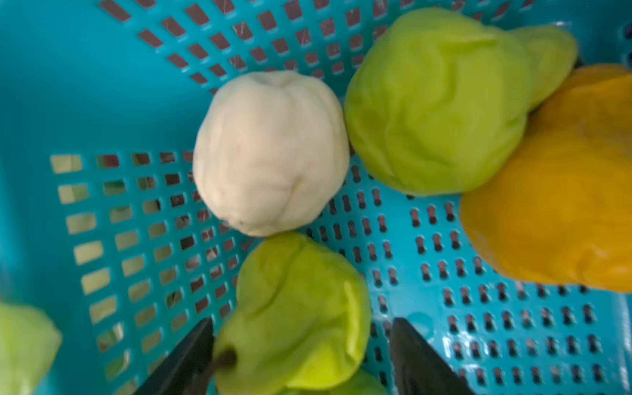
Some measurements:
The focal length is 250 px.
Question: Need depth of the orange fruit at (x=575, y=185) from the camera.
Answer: ~0.082 m

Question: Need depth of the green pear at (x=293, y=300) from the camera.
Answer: ~0.100 m

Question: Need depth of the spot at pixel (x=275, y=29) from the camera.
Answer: ~0.099 m

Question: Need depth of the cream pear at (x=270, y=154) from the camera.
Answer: ~0.088 m

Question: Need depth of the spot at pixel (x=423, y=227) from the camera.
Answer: ~0.149 m

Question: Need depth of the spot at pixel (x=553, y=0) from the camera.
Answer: ~0.112 m

